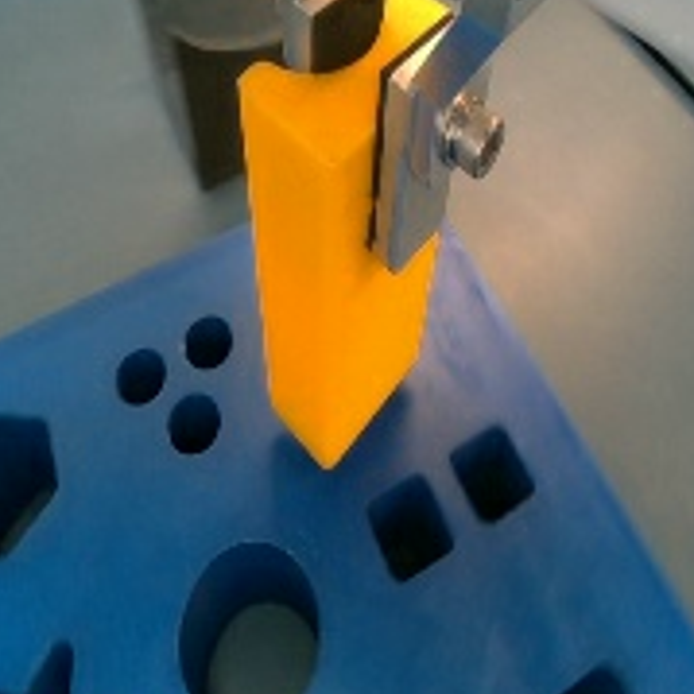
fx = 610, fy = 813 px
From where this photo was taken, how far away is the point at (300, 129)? Around 12.2 centimeters.
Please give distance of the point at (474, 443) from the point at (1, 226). Around 25.9 centimeters.
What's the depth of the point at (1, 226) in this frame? Around 31.4 centimeters.
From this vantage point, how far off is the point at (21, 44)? Around 38.0 centimeters.
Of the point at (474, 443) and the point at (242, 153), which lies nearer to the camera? The point at (474, 443).
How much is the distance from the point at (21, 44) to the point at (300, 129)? Around 34.7 centimeters.
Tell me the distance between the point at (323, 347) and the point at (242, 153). Around 19.3 centimeters.
